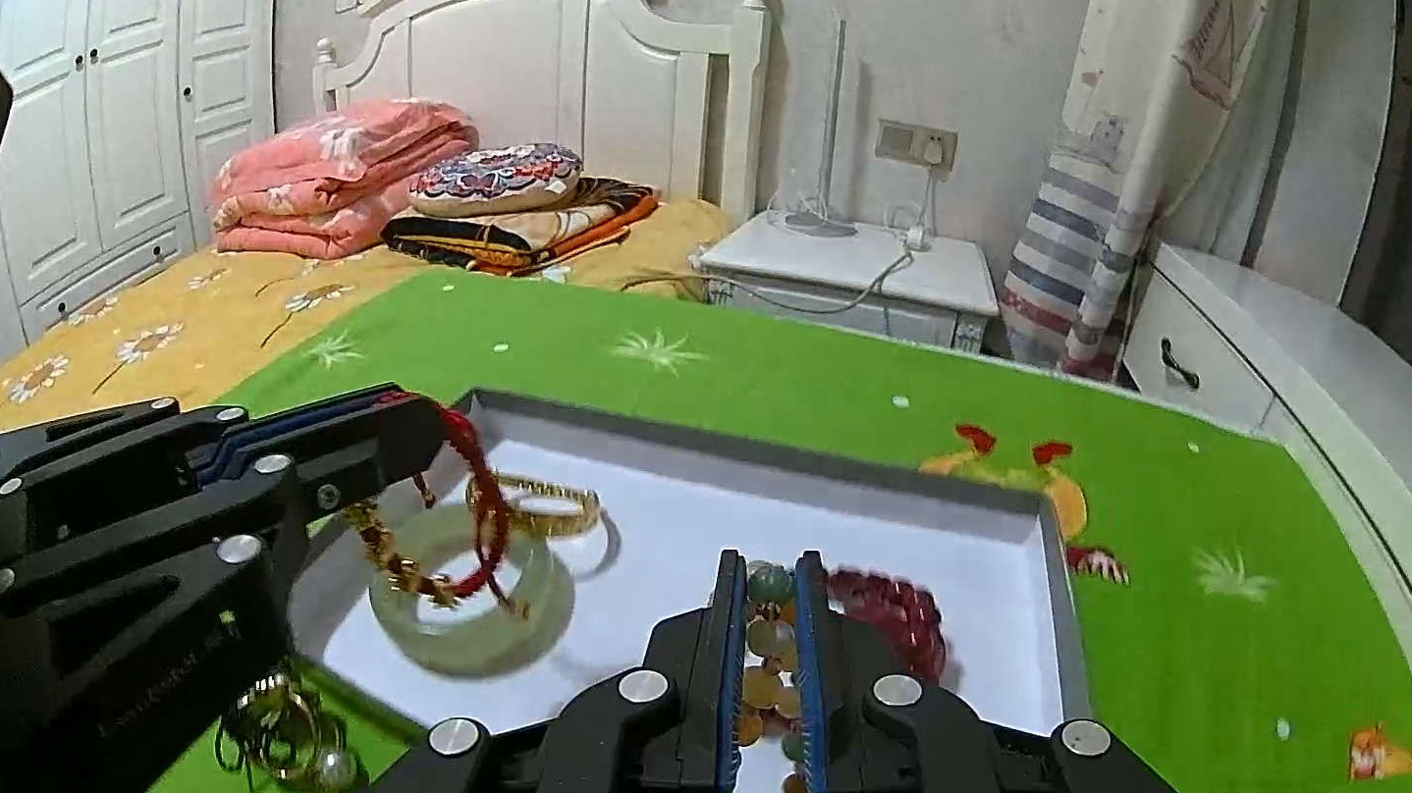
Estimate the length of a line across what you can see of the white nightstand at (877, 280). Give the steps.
Actual span: about 52.9 cm
Opposite edges: (709, 250), (997, 302)
Span in pixels = sqrt((997 - 709)^2 + (302 - 250)^2) = 293 px
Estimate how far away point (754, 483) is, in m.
0.28
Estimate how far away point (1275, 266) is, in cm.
68.8
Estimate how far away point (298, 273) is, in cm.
100.2
